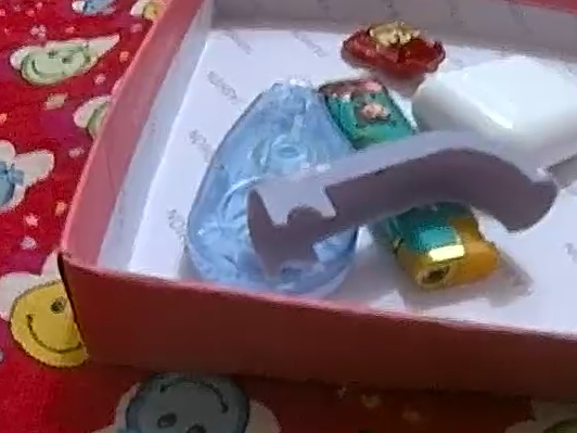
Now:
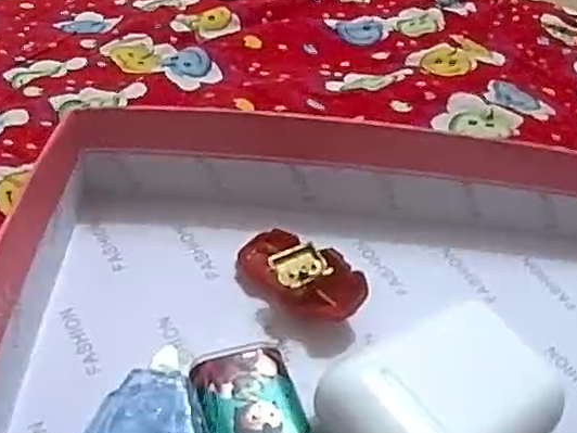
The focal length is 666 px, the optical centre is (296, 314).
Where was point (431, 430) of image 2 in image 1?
[502, 114]
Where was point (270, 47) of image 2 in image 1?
out of view
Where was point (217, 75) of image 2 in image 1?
out of view
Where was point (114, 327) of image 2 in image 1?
[249, 79]
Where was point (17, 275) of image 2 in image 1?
[180, 34]
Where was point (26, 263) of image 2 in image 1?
[185, 29]
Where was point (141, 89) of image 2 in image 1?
out of view
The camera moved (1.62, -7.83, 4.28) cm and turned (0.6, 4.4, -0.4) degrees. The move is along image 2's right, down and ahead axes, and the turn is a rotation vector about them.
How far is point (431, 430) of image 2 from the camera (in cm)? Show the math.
Match in image 1: (502, 114)
Lens distortion: too large to triangulate
Estimated depth ≈ 13.3 cm
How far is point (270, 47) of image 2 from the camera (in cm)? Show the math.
Match in image 1: out of view, so can't triangulate
Estimated depth ≈ 30.9 cm
